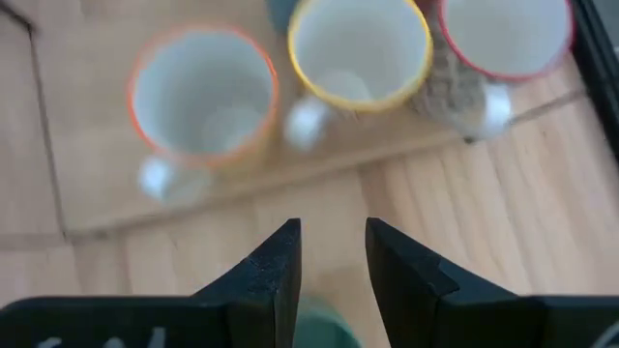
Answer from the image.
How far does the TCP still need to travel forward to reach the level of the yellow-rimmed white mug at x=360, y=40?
About 13.0 cm
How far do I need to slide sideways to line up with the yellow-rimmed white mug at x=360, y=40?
Right 2.4 cm
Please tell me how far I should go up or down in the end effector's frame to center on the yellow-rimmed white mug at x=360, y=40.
Up 6.8 cm
